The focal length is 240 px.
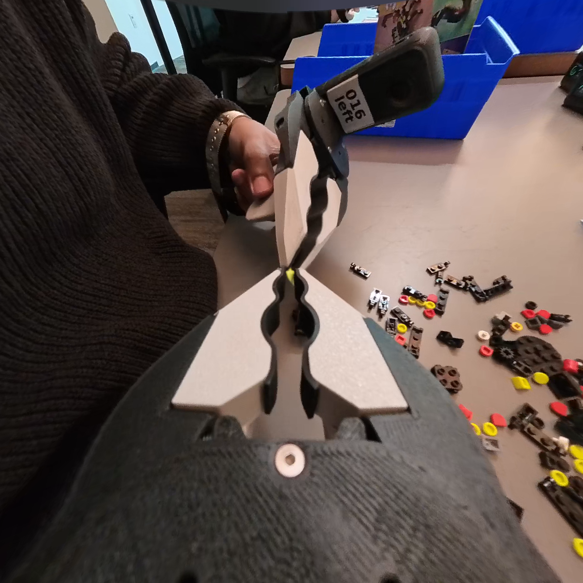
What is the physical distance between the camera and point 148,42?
317.0cm

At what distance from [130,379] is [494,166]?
19.45 inches

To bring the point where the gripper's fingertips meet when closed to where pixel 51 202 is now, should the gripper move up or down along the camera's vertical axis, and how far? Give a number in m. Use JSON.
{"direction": "up", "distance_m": 0.039}

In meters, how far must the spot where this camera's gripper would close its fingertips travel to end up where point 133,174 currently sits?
0.216

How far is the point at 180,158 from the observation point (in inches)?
11.07

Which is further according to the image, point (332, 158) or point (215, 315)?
point (332, 158)

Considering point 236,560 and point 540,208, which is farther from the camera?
point 540,208

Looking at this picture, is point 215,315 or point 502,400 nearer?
point 215,315

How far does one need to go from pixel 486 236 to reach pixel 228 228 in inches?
11.81

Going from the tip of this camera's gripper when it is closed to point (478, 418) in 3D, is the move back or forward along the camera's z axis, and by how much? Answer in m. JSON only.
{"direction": "forward", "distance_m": 0.022}

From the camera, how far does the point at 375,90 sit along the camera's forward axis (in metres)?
0.188

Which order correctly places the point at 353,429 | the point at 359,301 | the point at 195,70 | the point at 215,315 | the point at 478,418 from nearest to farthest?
the point at 353,429
the point at 215,315
the point at 478,418
the point at 359,301
the point at 195,70

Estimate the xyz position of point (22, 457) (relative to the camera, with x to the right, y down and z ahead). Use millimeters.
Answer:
(-130, 80, 118)

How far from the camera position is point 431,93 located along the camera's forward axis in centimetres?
17.4

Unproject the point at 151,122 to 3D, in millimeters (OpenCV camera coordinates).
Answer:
(-155, -186, 270)

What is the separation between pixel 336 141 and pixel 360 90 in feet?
0.126

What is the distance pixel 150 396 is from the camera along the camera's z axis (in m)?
0.066

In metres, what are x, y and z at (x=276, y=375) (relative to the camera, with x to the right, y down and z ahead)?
(-0.005, 0.026, 0.077)

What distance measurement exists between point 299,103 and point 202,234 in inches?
50.74

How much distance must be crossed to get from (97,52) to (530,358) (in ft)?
1.613

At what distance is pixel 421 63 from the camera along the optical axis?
16.3cm

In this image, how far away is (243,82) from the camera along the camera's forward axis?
0.931m

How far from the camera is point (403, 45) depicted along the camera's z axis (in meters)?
0.162

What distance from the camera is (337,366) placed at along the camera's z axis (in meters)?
0.075

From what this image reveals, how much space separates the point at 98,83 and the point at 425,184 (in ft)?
1.207

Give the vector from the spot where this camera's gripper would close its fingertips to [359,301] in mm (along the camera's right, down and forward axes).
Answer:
(66, 24, 84)

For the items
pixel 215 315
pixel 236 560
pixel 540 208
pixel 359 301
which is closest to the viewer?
pixel 236 560
